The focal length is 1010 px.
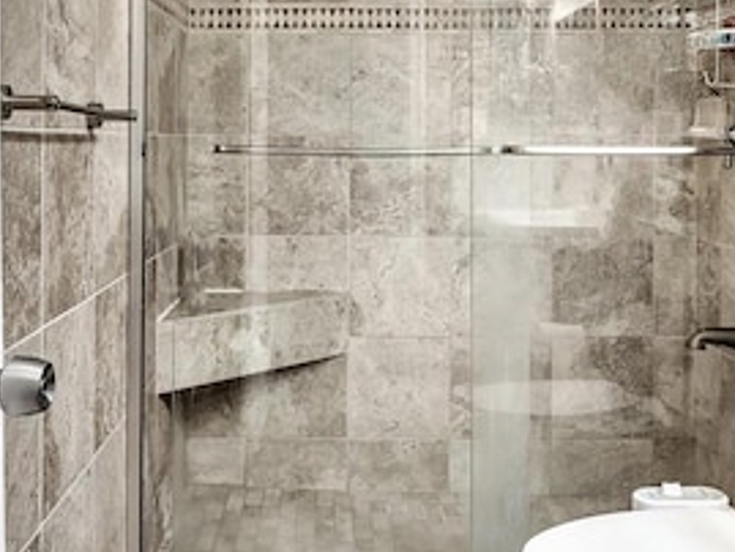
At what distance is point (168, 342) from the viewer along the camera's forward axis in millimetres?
2451

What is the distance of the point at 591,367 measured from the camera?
2438 mm

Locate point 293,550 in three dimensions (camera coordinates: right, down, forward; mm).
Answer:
(-177, 647, 2491)

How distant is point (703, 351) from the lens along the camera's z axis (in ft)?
7.90

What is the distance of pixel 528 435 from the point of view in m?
2.46

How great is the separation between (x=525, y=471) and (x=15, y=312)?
1.40m

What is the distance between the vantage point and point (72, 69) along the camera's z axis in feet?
5.79

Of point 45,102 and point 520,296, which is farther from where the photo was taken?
point 520,296

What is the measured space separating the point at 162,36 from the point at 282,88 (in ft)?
1.01

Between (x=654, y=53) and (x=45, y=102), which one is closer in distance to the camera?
(x=45, y=102)

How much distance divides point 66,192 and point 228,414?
93cm

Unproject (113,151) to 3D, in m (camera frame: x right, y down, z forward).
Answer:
(-0.54, -0.27, 2.14)

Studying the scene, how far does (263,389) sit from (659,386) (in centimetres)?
95

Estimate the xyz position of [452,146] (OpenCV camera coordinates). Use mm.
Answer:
(201, -312, 2391)

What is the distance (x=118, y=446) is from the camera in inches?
90.3

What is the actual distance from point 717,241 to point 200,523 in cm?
139

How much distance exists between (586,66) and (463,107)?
301 mm

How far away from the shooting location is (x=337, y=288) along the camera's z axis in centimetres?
252

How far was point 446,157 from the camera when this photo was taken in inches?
94.5

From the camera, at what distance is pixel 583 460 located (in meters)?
2.46

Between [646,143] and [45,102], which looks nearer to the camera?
[45,102]
